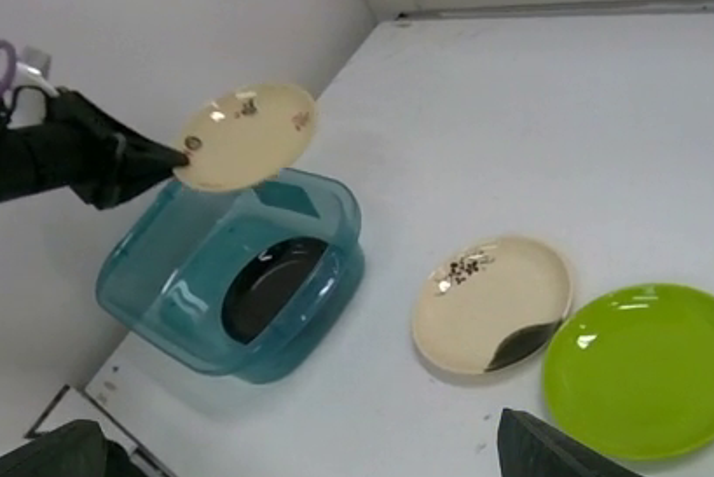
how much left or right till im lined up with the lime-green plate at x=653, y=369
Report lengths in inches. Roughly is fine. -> right: 10 inches
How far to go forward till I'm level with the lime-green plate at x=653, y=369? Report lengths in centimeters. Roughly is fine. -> 23 centimeters
